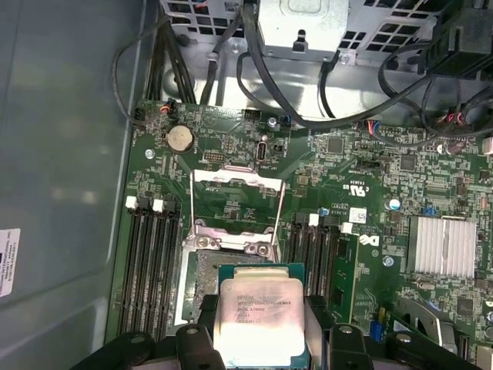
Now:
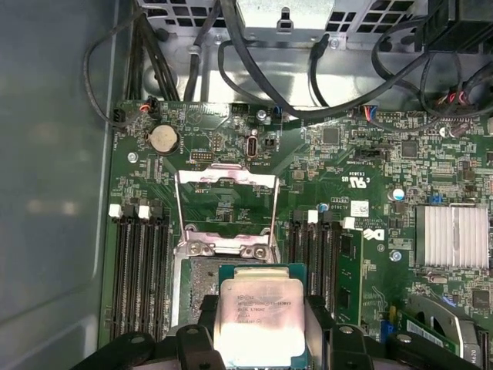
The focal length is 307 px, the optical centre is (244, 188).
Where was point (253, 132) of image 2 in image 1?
[263, 137]
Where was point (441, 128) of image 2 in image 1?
[439, 145]
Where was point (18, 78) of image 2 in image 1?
[61, 79]
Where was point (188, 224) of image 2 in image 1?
[197, 219]
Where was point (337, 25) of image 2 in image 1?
[348, 43]
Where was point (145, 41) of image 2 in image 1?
[167, 45]
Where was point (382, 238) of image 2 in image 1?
[377, 244]
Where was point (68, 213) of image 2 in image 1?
[88, 202]
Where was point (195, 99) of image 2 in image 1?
[210, 103]
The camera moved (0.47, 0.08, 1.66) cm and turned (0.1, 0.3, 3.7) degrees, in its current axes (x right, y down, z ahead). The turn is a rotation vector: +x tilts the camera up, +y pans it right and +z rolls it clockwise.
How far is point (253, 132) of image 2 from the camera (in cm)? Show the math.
In image 1: (263, 137)
Lens distortion: small
Without the rotation = (263, 137) rotated by (-0.1, -0.3, -3.7) degrees = (258, 136)
Shift in x = 258 - 253 = 5 px, too small to triangulate
Depth ≈ 22.1 cm
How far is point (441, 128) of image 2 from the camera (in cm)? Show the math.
In image 1: (439, 145)
Lens distortion: small
Without the rotation = (439, 145) rotated by (-0.1, -0.3, -3.7) degrees = (434, 133)
Shift in x = 434 - 441 = -7 px, too small to triangulate
Depth ≈ 22.4 cm
